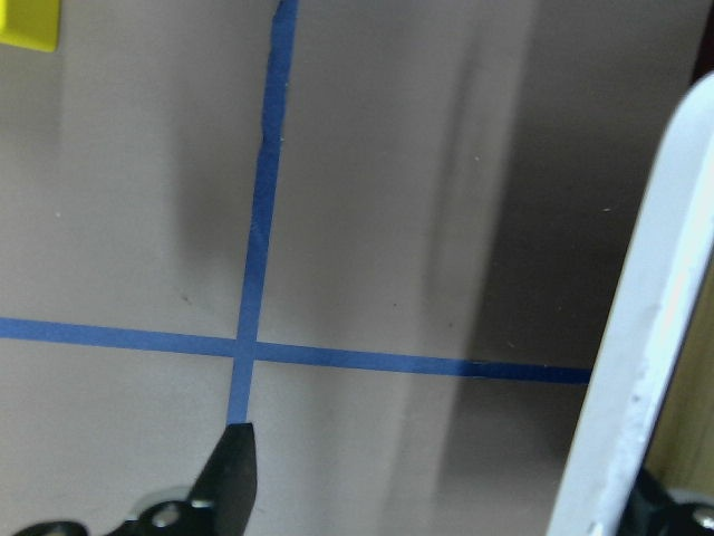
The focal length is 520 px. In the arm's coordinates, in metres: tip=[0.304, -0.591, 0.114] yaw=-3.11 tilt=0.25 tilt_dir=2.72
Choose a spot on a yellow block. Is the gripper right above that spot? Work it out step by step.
Yellow block: pixel (28, 21)
Going straight down, the gripper lands at: (341, 273)
Gap right in the image ≈ -0.113 m
Gap up in the image ≈ 0.116 m
Image right, in the arm's axes = (cos(yaw), sin(yaw)) = (cos(-3.11), sin(-3.11)) = (-1.000, -0.032)
Image up, in the arm's axes = (-sin(yaw), cos(yaw)) = (0.032, -1.000)
Move = gap right × image right + gap up × image up = -0.113 × (-1.000, -0.032) + 0.116 × (0.032, -1.000) = (0.117, -0.112) m
Goal = tip + move = (0.304, -0.591) + (0.117, -0.112) = (0.421, -0.703) m
Distance to move = √(0.117² + (-0.112)²) = 0.162 m
Lined up (within 0.02 m)? 0.162 ≥ 0.02, so no
